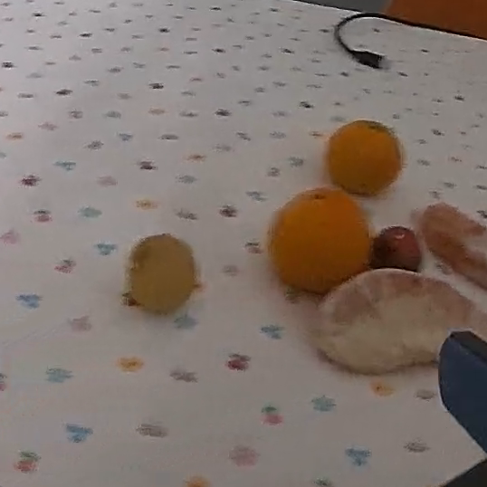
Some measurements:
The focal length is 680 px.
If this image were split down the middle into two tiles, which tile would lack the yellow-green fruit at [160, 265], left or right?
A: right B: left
A: right
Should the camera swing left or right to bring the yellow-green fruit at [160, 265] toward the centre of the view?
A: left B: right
A: left
